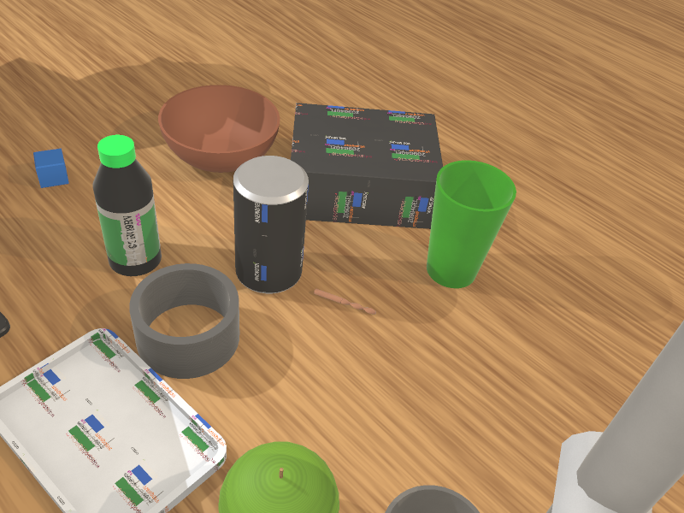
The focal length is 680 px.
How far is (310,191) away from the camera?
0.71 metres

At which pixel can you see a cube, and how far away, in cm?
(50, 168), 72.7 cm

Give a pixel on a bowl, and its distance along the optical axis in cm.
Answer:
[219,126], 83.3 cm

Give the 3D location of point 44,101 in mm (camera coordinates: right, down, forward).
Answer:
(-372, -194, 855)

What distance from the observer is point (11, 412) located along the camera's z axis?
547 millimetres

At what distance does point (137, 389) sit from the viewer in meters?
0.57

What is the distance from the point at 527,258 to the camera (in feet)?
2.41

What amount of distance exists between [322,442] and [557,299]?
292 mm

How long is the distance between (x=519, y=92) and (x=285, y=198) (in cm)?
52.8

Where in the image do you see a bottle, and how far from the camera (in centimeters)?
[126,209], 60.4 centimeters

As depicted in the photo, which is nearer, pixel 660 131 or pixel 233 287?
pixel 233 287

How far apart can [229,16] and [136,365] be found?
0.66m

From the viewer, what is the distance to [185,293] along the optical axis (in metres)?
0.63

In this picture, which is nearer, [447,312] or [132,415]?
[132,415]

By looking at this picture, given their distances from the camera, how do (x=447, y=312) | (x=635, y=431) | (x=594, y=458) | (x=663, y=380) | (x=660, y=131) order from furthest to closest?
(x=660, y=131), (x=447, y=312), (x=594, y=458), (x=635, y=431), (x=663, y=380)

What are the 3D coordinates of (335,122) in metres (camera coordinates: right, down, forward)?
(-0.007, -0.149, 0.763)

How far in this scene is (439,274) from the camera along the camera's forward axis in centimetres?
68.6

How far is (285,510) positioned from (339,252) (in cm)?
32.3

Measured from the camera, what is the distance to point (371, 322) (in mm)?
651

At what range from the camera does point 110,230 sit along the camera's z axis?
62.4cm
